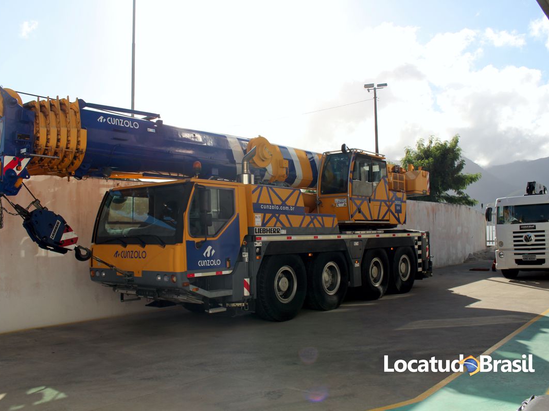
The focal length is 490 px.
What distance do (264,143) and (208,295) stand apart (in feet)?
10.5

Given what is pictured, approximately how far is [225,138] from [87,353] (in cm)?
431

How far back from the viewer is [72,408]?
470 centimetres

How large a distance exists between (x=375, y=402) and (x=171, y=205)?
4.30 meters

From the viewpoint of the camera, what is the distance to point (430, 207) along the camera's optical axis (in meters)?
20.6

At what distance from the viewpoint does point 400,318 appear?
29.6ft

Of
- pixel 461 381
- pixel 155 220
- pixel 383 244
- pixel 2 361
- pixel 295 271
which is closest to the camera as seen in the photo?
pixel 461 381

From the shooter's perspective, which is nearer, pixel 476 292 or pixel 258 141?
pixel 258 141

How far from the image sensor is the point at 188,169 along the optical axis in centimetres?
853

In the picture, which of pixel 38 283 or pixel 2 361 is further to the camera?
pixel 38 283

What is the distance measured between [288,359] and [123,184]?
5.45m

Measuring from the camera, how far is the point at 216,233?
25.6 feet

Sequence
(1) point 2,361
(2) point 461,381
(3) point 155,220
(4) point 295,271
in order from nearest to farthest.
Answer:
(2) point 461,381, (1) point 2,361, (3) point 155,220, (4) point 295,271

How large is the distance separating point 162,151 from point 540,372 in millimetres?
6060

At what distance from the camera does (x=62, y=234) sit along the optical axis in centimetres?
751

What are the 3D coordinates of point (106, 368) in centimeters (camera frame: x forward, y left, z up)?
(611, 209, -203)

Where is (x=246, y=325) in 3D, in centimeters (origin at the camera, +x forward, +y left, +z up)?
(871, 49, -212)

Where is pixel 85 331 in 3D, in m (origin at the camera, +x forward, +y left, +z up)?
(8.46, 3.26, -2.17)

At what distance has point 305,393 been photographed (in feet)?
16.4

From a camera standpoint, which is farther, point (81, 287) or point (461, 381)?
point (81, 287)

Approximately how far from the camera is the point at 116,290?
8304 millimetres

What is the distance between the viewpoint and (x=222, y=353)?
6.73m

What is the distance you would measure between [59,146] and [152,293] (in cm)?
263
